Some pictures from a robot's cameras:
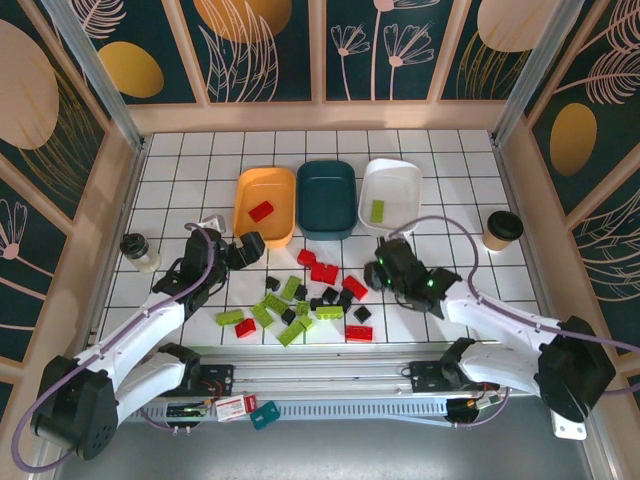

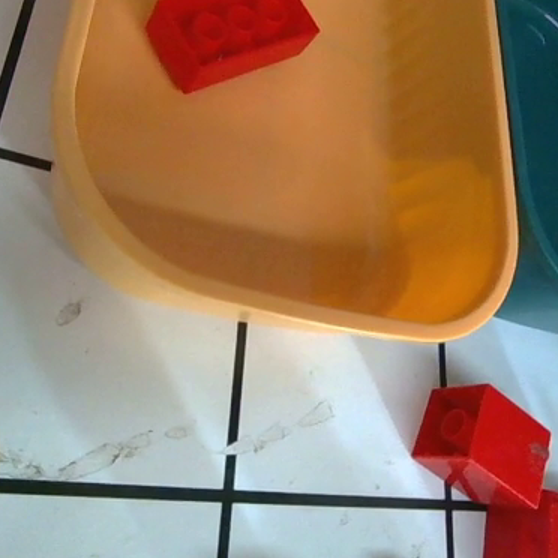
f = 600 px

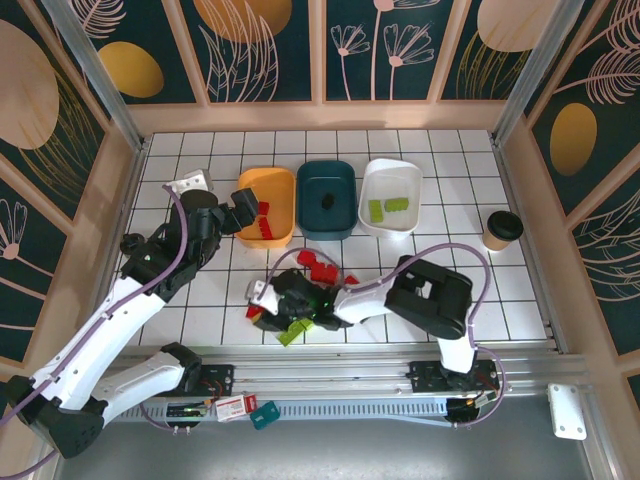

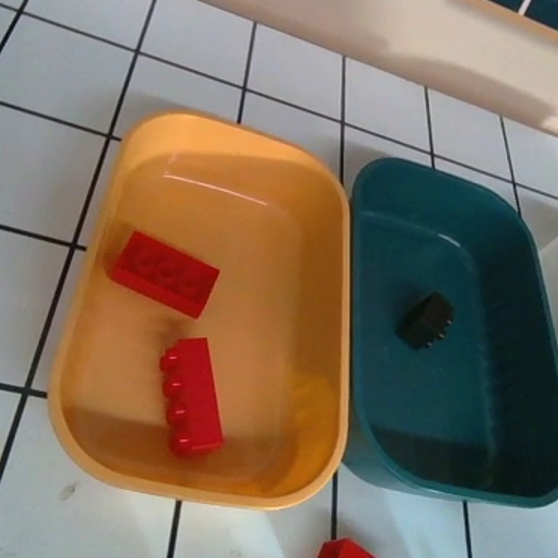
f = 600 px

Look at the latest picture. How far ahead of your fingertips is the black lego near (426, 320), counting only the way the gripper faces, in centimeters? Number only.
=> 28.6
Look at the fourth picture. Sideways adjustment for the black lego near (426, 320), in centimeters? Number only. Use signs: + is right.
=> 10.7
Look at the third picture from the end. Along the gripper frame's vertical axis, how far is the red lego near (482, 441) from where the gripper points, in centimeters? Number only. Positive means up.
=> -10.3
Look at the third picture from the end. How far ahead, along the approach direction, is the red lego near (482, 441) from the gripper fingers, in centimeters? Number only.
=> 9.1
